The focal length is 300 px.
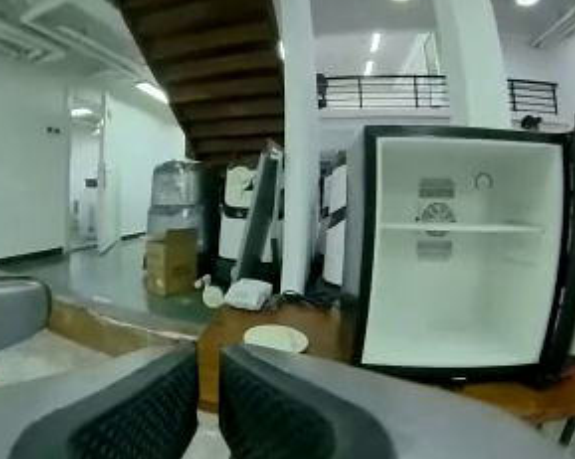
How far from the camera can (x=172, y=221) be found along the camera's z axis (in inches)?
139.31

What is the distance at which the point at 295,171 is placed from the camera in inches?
88.89

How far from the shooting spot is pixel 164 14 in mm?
2856

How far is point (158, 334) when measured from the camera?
7.693 ft

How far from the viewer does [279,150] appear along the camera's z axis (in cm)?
219.8

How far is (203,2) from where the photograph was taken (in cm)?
280.4
